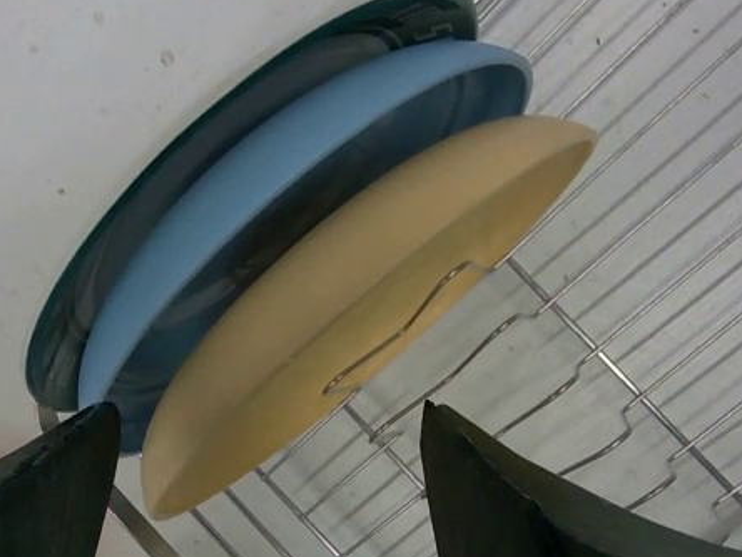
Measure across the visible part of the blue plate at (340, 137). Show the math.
True size ~ 14.5 cm
Edges: (79, 391), (474, 44)
Size in pixels = sqrt((474 - 79)**2 + (391 - 44)**2) = 526 px
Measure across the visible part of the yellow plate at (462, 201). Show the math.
True size ~ 15.1 cm
Edges: (142, 479), (553, 119)
Size in pixels = sqrt((553 - 142)**2 + (479 - 119)**2) = 546 px
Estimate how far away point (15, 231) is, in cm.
39.2
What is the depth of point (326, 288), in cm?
15.2
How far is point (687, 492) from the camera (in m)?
0.330
